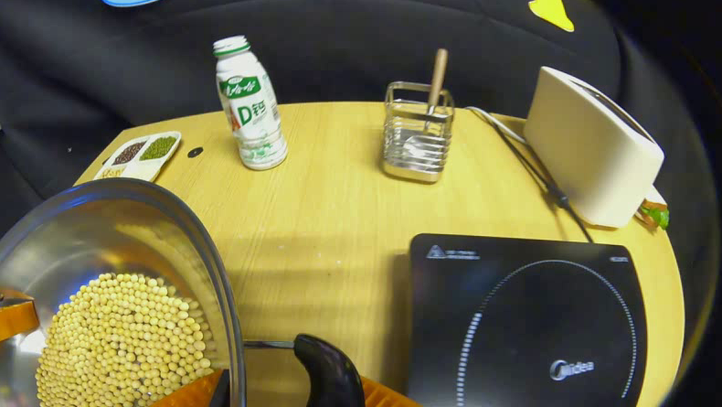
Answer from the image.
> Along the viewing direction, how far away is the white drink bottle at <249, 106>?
30.7 cm
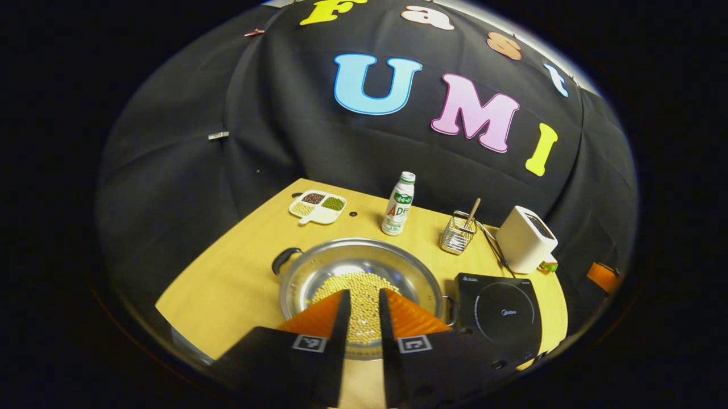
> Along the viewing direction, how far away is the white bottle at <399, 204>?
46.7 cm
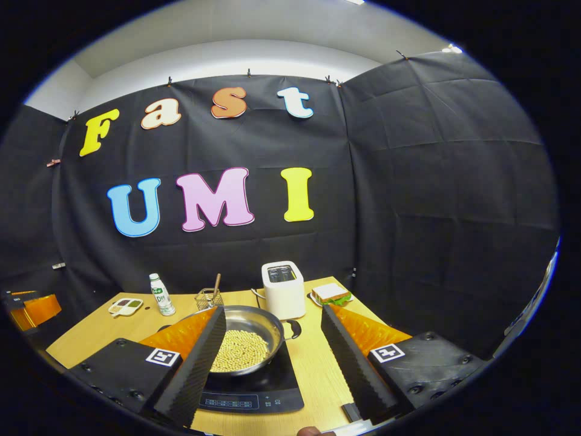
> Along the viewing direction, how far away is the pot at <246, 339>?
40.5 cm
